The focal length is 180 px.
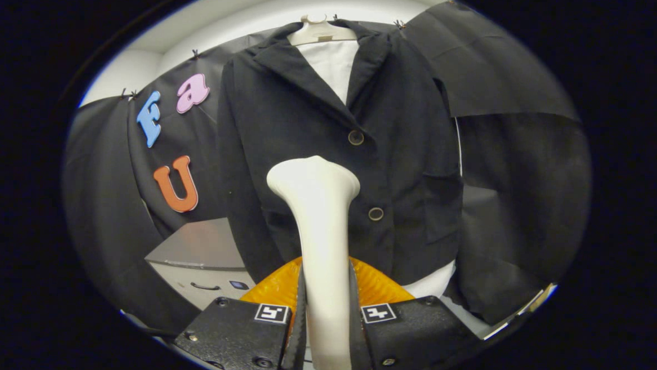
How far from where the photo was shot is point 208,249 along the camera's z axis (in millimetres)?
348

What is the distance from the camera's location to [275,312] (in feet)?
0.190

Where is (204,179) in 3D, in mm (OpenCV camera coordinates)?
(-573, -31, 686)

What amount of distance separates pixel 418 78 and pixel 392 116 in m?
0.118

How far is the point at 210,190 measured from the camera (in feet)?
2.305

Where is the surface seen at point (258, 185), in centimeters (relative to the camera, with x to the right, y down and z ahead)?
(-9.8, 0.1, 23.9)

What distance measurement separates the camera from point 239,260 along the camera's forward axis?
30.0cm

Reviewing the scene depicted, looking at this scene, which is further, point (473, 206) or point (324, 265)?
point (473, 206)

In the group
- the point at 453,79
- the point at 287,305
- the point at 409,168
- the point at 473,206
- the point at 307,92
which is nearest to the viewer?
the point at 287,305

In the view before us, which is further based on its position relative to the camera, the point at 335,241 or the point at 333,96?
the point at 333,96

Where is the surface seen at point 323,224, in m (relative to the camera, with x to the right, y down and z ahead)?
(-0.004, 0.032, 0.123)

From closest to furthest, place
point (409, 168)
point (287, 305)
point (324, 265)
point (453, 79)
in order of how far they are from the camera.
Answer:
1. point (287, 305)
2. point (324, 265)
3. point (409, 168)
4. point (453, 79)

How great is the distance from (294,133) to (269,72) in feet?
0.421

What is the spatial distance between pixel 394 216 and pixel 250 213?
0.725 ft

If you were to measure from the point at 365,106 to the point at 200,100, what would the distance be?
796mm

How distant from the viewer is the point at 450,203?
25.7 cm

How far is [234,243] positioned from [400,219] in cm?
37.2

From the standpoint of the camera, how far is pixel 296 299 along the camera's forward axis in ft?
0.257

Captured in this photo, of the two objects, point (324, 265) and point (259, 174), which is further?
point (259, 174)

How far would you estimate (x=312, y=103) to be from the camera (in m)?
0.224

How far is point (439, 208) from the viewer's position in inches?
10.12

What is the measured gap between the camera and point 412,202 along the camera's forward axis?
0.256 meters

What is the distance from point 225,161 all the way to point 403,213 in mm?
285
